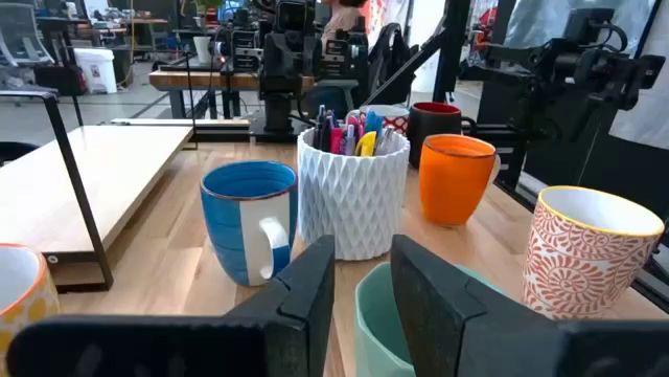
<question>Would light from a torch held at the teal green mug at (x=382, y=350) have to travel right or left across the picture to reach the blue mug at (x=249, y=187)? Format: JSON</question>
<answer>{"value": "left"}</answer>
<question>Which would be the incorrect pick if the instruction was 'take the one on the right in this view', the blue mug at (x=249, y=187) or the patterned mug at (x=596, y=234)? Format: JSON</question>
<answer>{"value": "the blue mug"}</answer>
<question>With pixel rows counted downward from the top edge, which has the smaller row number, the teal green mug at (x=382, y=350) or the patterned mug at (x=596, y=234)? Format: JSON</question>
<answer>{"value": "the patterned mug"}</answer>
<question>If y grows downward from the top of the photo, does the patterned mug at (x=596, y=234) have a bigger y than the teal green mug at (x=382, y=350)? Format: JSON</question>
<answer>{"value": "no"}</answer>
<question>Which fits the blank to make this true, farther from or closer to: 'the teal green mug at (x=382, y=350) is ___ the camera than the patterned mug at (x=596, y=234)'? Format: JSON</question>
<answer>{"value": "closer to"}</answer>
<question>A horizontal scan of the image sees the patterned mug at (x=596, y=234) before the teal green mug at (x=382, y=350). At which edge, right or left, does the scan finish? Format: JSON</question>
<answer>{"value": "left"}</answer>
